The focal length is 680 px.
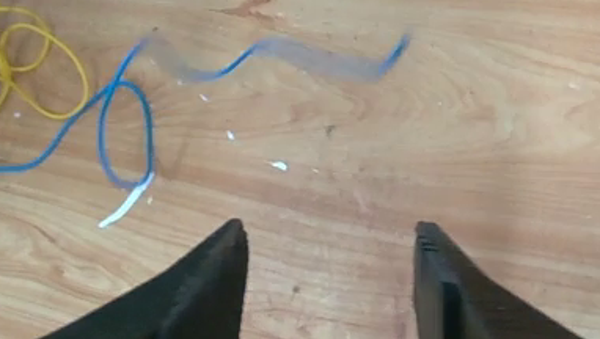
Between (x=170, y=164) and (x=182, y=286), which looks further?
(x=170, y=164)

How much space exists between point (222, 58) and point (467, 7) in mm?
106

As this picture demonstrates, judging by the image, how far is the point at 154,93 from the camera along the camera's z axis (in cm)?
30.5

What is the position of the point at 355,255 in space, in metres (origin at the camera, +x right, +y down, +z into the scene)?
(0.023, 0.034, 0.267)

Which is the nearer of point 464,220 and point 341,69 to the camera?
point 464,220

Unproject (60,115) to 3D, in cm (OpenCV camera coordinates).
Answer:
(-10.8, -2.5, 31.7)

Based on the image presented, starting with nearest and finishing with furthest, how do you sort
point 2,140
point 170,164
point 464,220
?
point 464,220 → point 170,164 → point 2,140

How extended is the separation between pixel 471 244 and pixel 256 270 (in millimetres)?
88

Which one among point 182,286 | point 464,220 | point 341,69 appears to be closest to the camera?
point 182,286

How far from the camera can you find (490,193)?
0.253m

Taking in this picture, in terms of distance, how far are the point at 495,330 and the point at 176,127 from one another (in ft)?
0.759

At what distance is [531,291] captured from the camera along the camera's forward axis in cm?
24.5

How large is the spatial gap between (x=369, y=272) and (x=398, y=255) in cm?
1.3

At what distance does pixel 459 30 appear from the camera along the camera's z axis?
26.4 centimetres

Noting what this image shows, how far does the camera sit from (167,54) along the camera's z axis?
0.305 metres

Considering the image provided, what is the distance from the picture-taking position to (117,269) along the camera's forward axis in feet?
0.987

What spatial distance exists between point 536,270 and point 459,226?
0.033 meters

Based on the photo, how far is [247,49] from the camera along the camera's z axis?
0.293 meters

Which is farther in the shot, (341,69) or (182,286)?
(341,69)

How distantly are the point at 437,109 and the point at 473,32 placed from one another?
3.4 cm

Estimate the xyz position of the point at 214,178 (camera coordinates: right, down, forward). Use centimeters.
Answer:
(-3.5, 0.3, 29.1)

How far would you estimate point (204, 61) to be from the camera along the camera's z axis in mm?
298

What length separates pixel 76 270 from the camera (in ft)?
1.008
